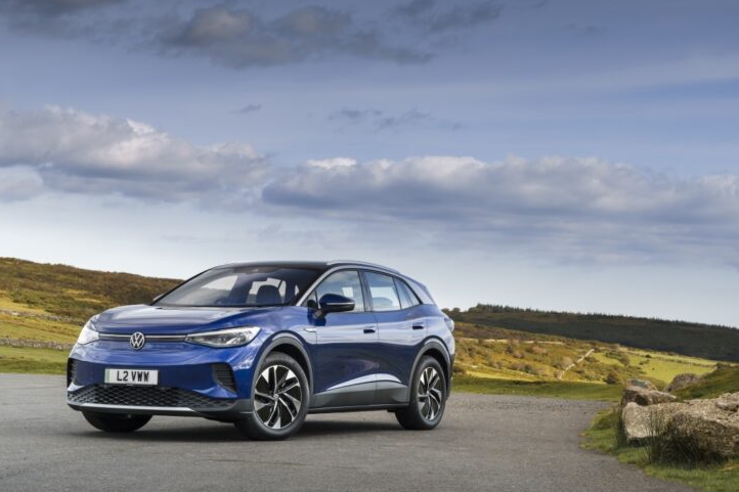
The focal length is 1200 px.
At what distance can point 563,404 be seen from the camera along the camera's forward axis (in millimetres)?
23650

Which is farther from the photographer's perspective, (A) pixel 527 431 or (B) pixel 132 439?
(A) pixel 527 431

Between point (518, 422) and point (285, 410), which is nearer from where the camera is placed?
point (285, 410)

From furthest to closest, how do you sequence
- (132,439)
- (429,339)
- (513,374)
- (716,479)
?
1. (513,374)
2. (429,339)
3. (132,439)
4. (716,479)

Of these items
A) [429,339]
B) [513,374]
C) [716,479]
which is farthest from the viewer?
[513,374]

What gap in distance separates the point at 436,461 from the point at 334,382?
2.53 m

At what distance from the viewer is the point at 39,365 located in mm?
34205

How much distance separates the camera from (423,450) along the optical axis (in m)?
12.9

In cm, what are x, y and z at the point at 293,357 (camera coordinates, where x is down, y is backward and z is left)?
(125, -1348, 85)

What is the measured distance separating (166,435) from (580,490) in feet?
18.1

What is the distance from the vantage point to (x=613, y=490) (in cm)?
1018

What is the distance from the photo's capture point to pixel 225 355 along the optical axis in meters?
12.6

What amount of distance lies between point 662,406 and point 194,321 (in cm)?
529

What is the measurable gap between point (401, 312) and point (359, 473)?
5122 millimetres

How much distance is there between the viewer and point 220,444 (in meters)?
12.7

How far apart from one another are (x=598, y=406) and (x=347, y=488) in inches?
590

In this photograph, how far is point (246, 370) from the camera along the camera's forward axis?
12.7 meters

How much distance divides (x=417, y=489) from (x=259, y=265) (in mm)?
5613

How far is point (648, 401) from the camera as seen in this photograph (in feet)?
48.7

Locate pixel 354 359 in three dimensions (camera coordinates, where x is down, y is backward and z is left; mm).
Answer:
(1362, -14393, 176)

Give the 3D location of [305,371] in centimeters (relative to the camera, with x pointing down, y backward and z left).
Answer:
(142, -1356, 72)

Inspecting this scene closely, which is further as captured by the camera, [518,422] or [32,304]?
[32,304]

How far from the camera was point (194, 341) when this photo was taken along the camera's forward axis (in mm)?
12701
